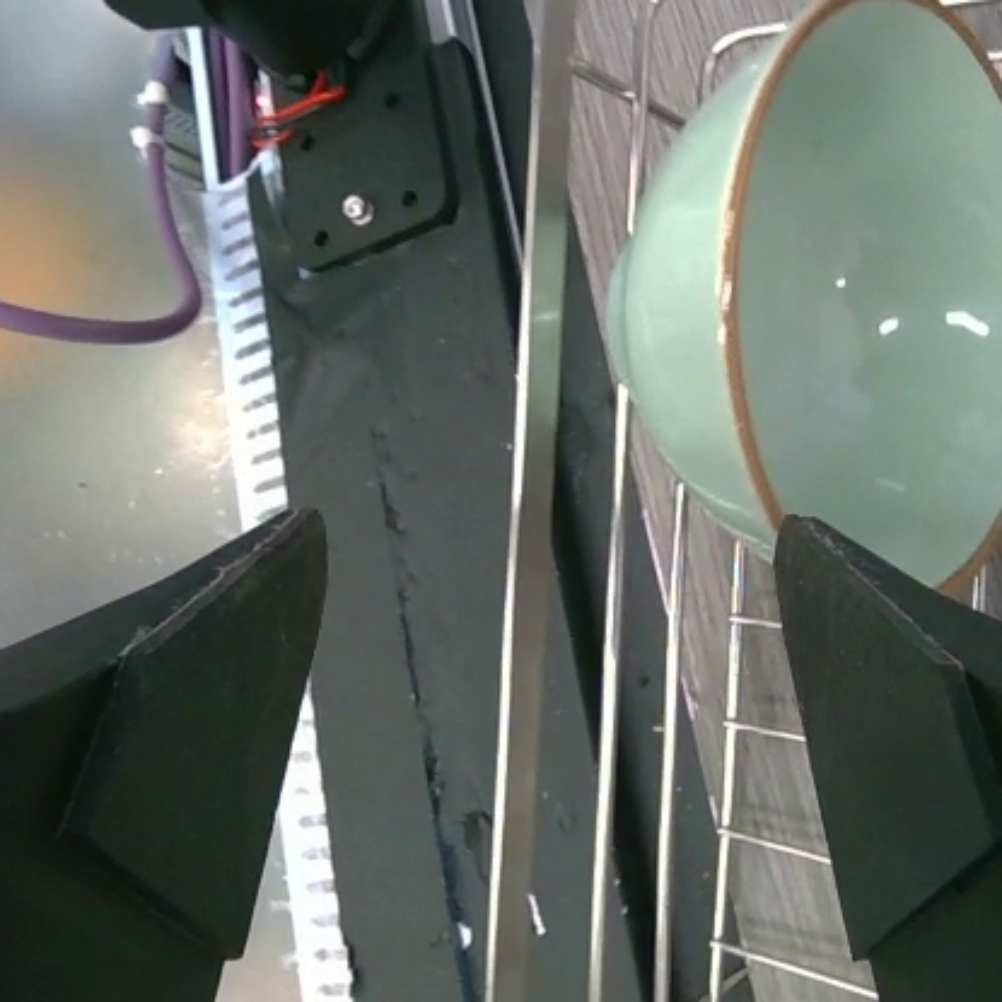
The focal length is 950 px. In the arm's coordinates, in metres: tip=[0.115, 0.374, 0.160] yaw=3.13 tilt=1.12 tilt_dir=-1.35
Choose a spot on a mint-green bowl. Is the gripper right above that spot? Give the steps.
Mint-green bowl: at (831, 290)
Going straight down, the gripper lands at: (759, 570)
Error right in the image ~ 0.035 m
Error up in the image ~ 0.056 m
Image right, in the arm's axes = (cos(yaw), sin(yaw)) = (cos(3.13), sin(3.13)) = (-1.000, 0.012)
Image up, in the arm's axes = (-sin(yaw), cos(yaw)) = (-0.012, -1.000)
Move = error right * image right + error up * image up = 0.035 * (-1.000, 0.012) + 0.056 * (-0.012, -1.000) = (-0.036, -0.056) m
Goal = tip + move = (0.115, 0.374) + (-0.036, -0.056) = (0.079, 0.318) m
Distance to move = sqrt((-0.036)**2 + (-0.056)**2) = 0.067 m
Lined up (within 0.02 m)? 0.067 >= 0.02, so no
